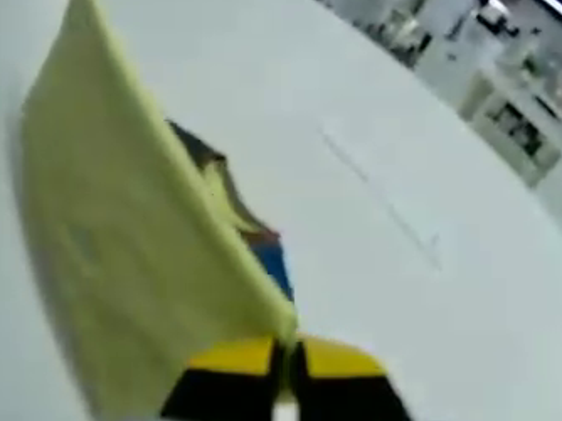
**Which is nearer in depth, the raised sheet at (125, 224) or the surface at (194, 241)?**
The surface at (194, 241).

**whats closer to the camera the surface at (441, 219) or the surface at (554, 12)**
The surface at (441, 219).

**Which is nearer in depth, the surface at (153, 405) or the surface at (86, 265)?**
The surface at (153, 405).

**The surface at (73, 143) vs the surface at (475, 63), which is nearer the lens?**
The surface at (73, 143).

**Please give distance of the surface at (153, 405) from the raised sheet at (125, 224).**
10.1 cm.

